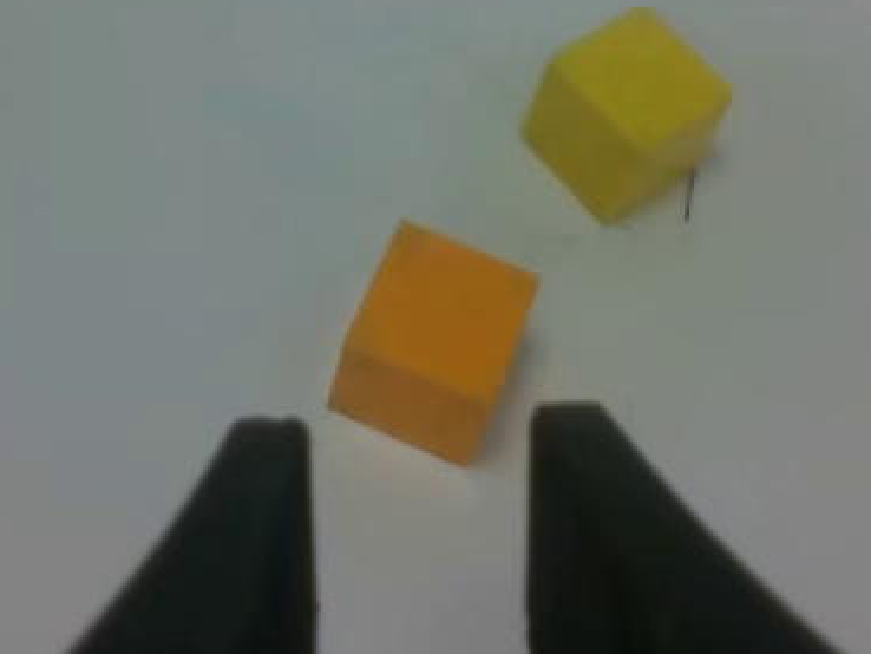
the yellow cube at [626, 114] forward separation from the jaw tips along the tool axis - 27.7 cm
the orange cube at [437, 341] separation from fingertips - 24.1 cm
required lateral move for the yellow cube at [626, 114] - right
